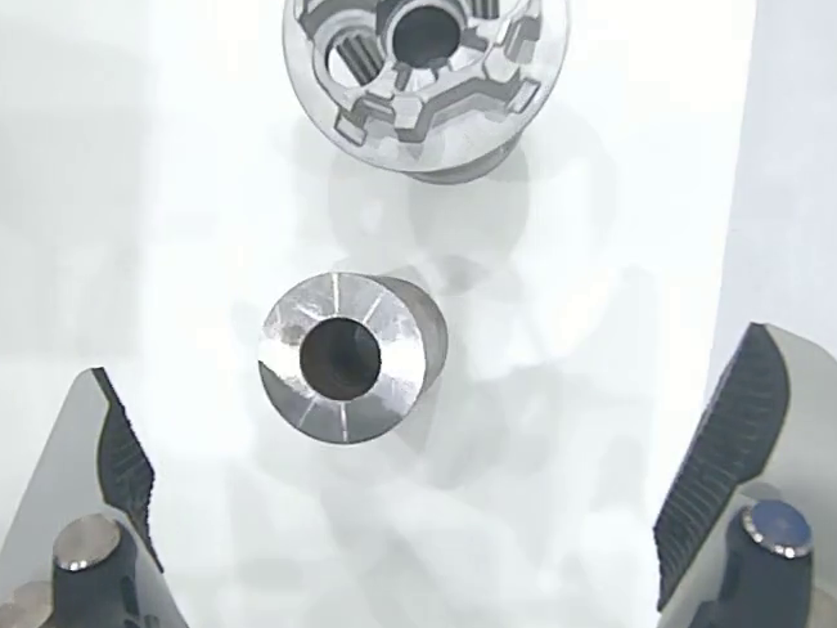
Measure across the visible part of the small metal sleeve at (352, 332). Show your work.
True span ≈ 3.8 cm
Edge pixels: (352, 273), (352, 443)
Apparent span = 443 - 273 = 170 px
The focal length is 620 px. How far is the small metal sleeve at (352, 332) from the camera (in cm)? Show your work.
Depth = focal length · true span / apparent span = 620 · 3.8 / 170 = 13.9 cm
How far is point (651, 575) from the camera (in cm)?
18.2
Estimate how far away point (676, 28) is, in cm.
17.1
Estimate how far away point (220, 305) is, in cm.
19.6
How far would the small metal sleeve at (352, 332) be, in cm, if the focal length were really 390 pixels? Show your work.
Depth = focal length · true span / apparent span = 390 · 3.8 / 170 = 8.7 cm
